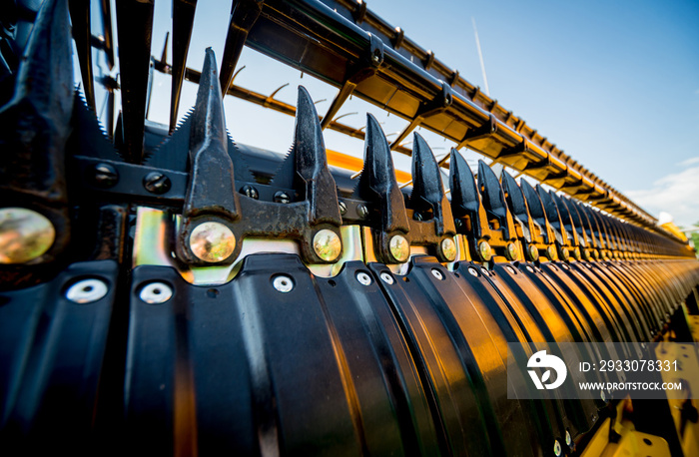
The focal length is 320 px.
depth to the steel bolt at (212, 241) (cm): 17.4
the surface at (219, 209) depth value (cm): 17.4
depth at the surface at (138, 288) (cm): 15.1
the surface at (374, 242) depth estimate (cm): 25.7
